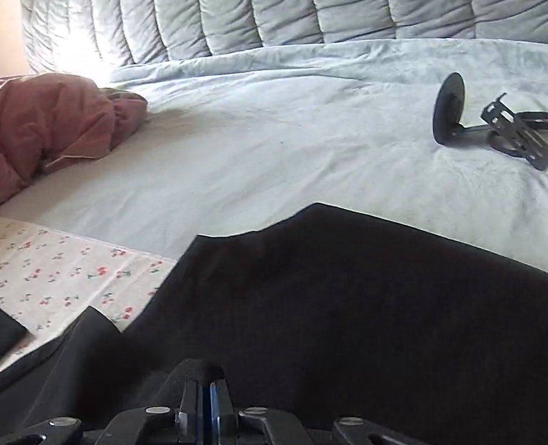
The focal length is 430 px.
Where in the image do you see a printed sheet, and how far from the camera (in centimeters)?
[53,270], 36.8 centimeters

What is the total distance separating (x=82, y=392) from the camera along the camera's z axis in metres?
0.183

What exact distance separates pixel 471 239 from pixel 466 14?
450 mm

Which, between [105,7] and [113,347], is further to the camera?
[105,7]

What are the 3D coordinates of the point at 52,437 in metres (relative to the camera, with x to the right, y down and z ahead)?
(-0.042, 0.041, 0.069)

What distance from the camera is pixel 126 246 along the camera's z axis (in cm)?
37.2

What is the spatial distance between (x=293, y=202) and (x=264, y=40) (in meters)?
0.532

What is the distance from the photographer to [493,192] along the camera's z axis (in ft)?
1.065

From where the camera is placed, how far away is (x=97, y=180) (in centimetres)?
53.5

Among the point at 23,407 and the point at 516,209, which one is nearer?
the point at 23,407

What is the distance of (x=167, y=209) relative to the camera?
41.8 centimetres

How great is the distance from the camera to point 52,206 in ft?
1.647

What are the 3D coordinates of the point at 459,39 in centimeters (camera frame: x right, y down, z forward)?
(28.2, -27.8, 56.8)

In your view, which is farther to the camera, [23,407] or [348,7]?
[348,7]

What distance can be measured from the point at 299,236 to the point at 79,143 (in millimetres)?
473

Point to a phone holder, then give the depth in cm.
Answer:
(498, 123), 37.1 cm

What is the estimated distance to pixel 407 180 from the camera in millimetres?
370

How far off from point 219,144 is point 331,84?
0.747 feet

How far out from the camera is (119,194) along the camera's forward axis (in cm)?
48.0
